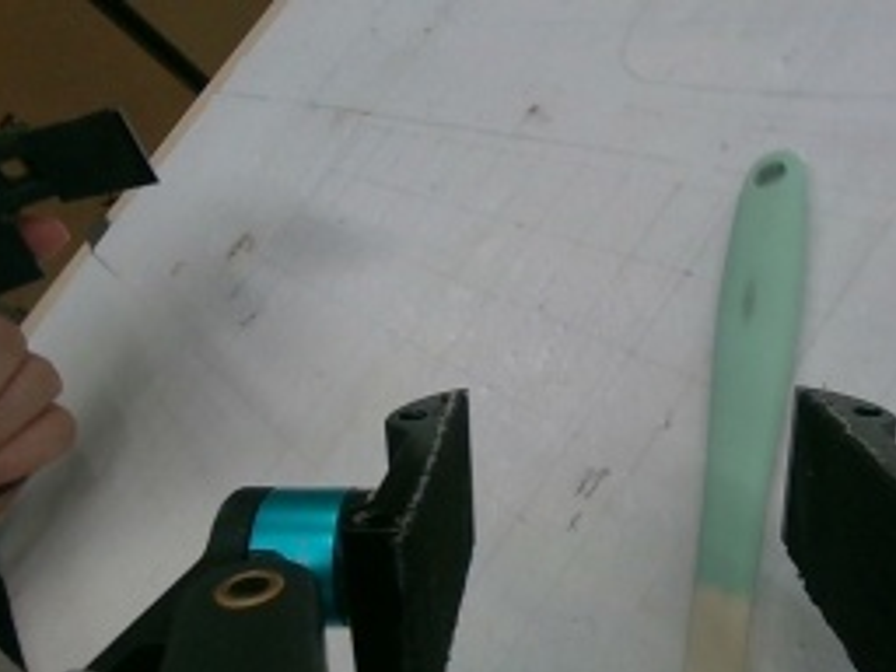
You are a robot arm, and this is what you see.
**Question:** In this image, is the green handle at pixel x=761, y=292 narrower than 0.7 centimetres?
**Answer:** no

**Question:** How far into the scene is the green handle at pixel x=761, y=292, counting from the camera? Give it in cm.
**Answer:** 17.0

